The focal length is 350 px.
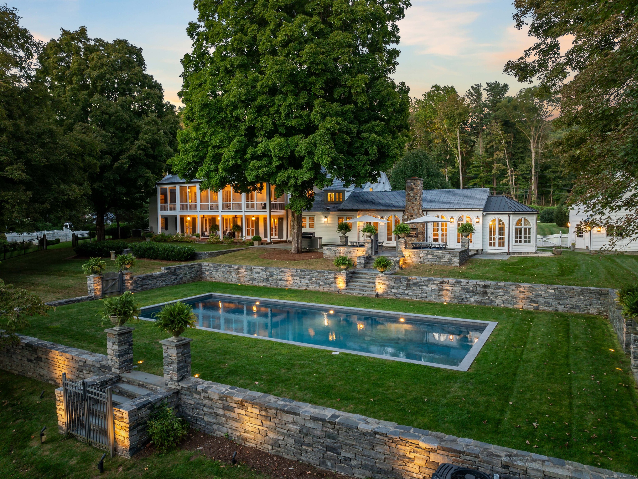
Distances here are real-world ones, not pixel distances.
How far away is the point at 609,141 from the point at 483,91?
155 feet

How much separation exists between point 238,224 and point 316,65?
17.9m

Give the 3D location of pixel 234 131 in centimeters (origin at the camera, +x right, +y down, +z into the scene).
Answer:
(-457, -582, 1917)

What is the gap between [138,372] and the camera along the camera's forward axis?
7851mm

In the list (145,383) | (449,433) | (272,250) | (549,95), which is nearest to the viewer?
(449,433)

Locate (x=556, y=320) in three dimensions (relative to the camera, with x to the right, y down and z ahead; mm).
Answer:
(7838, 2683, 11705)

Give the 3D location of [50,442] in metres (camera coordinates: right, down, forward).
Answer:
(-5.09, 3.84, 6.71)

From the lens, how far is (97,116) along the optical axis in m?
26.6

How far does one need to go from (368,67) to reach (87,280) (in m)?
18.3

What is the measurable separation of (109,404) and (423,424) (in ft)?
17.8

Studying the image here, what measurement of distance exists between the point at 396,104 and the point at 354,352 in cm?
1466

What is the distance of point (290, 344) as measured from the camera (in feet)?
33.0

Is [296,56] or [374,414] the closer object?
[374,414]

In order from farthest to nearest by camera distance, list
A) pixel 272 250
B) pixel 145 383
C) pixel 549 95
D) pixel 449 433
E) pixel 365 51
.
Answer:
pixel 272 250 → pixel 365 51 → pixel 549 95 → pixel 145 383 → pixel 449 433

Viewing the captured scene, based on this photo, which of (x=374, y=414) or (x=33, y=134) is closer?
(x=374, y=414)

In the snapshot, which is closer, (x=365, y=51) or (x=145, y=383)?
(x=145, y=383)

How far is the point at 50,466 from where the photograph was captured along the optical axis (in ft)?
19.8

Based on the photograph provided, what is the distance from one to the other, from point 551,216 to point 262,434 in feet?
142

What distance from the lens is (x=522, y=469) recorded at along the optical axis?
14.3 ft

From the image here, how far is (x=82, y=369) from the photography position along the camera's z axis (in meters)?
8.16

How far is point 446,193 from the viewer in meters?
24.4

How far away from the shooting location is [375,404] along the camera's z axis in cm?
652

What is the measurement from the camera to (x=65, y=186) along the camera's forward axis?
19216 mm
